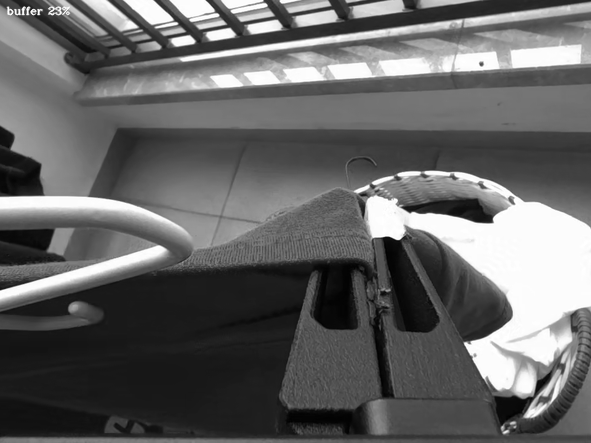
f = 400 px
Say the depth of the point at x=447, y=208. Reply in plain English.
Its depth is about 56.5 cm.
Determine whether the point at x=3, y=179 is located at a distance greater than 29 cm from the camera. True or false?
True
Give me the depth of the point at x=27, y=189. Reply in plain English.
71.7 cm or so.
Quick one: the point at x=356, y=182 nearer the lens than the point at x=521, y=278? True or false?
False
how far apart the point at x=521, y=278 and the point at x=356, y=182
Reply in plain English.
Approximately 64.0 cm.
